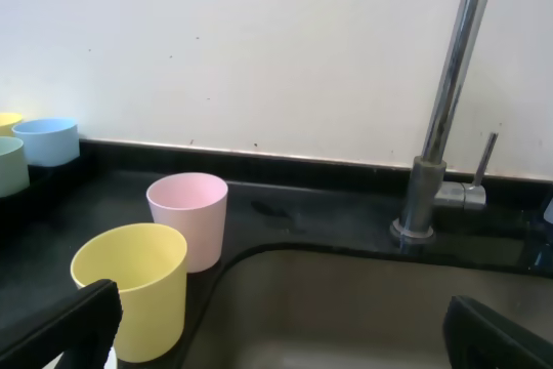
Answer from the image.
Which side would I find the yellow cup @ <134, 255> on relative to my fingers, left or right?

Left

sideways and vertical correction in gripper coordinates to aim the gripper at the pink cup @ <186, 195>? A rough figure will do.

4 inches to the left and 4 inches down

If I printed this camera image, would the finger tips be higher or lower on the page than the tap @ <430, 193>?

Lower

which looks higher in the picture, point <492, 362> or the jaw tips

The jaw tips

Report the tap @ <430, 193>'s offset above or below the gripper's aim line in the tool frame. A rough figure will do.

4 inches down

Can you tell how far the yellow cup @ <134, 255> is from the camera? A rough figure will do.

11 inches

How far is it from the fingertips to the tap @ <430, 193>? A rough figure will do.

13 inches

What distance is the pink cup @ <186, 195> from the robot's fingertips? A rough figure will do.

11 inches

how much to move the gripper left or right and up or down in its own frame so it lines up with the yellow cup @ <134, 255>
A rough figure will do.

5 inches to the left and 4 inches down

